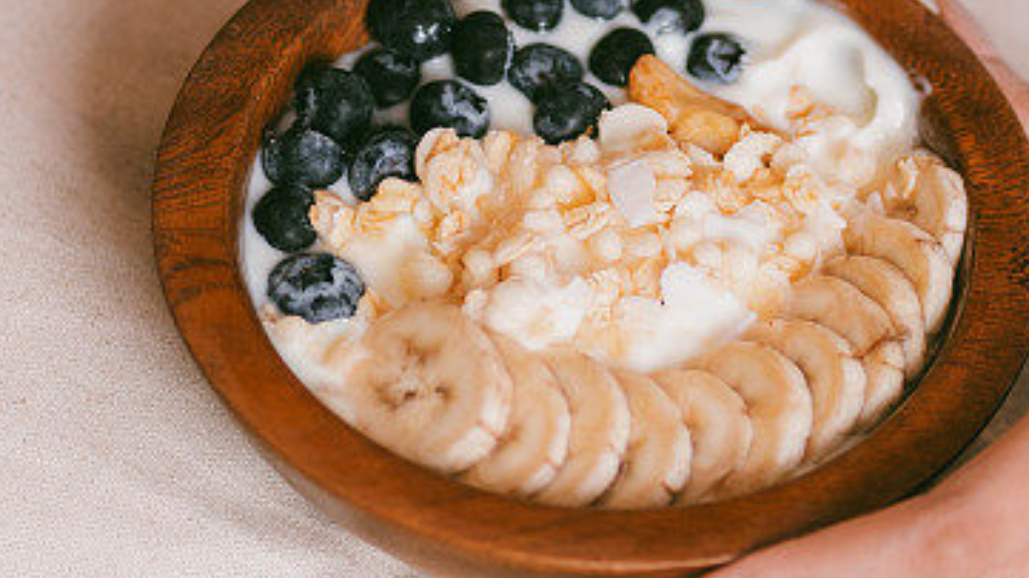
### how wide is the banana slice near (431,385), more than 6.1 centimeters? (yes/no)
No.

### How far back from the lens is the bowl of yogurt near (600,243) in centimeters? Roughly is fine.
40 centimeters.

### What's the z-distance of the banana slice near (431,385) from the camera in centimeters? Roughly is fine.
38 centimeters.

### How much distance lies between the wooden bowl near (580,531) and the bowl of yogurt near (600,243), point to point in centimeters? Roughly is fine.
5 centimeters.

